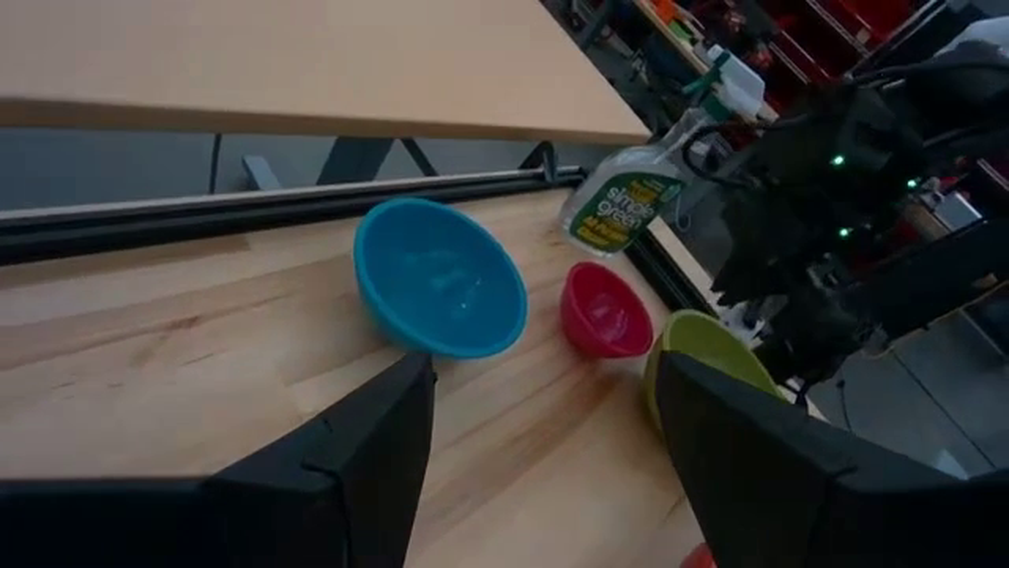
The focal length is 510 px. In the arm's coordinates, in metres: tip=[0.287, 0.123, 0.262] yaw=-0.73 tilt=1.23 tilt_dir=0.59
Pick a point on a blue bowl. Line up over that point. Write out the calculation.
Blue bowl: at (439, 281)
Spot straight below the gripper: below the image
Error right in the image ≈ 0.068 m
Error up in the image ≈ 0.272 m
Image right, in the arm's axes = (cos(yaw), sin(yaw)) = (cos(-0.73), sin(-0.73)) = (0.745, -0.667)
Image up, in the arm's axes = (-sin(yaw), cos(yaw)) = (0.667, 0.745)
Move = error right · image right + error up · image up = 0.068 · (0.745, -0.667) + 0.272 · (0.667, 0.745) = (0.232, 0.157) m
Goal = tip + move = (0.287, 0.123) + (0.232, 0.157) = (0.519, 0.280) m
Distance to move = √(0.232² + 0.157²) = 0.280 m
Lined up before moving (within 0.02 m)? 0.280 ≥ 0.02, so no
